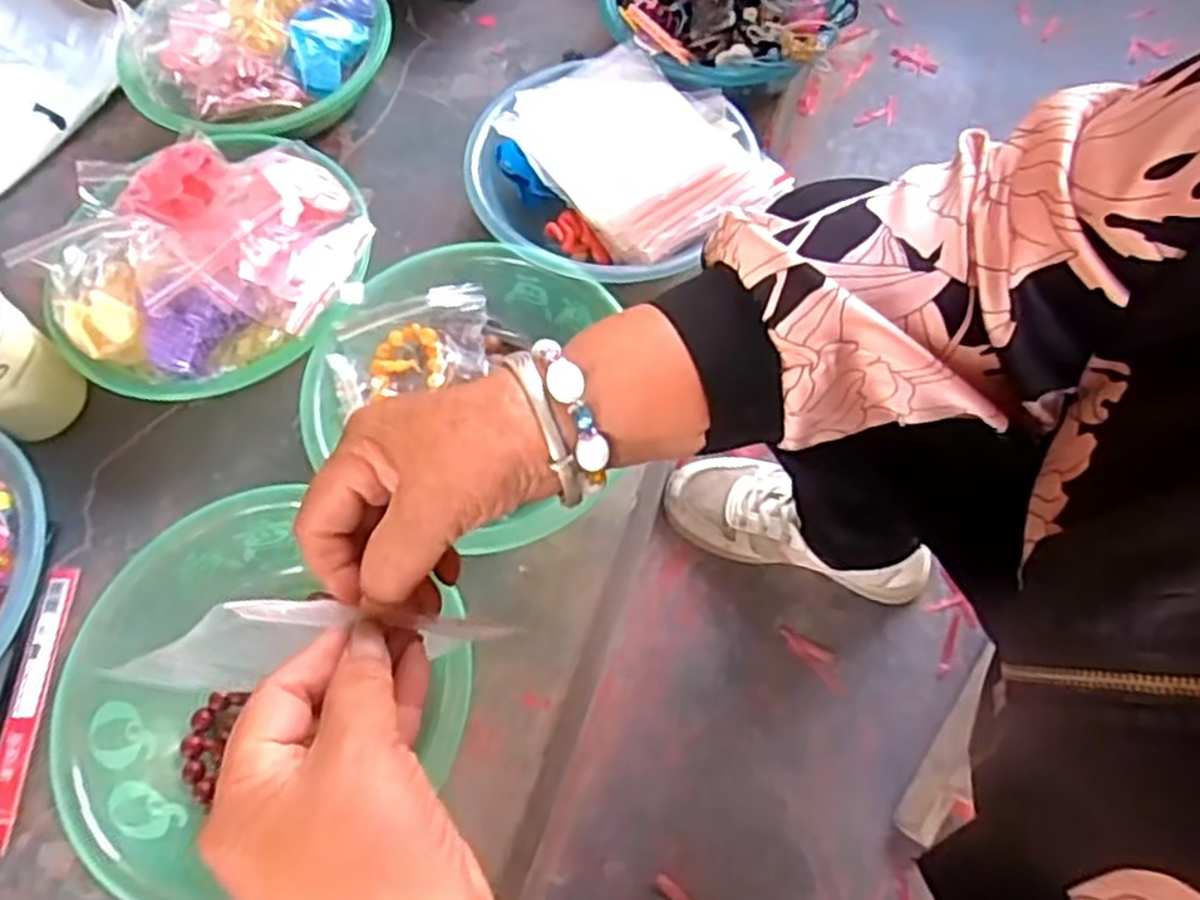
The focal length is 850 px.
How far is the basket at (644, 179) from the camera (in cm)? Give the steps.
Edge pixels: (524, 252), (707, 92)
Actual span ≈ 20.4 cm
Span in the image = √((707 - 524)² + (252 - 92)²) = 243 px
Depth = focal length · actual span / span in the image = 850 · 20.4 / 243 = 71.4 cm
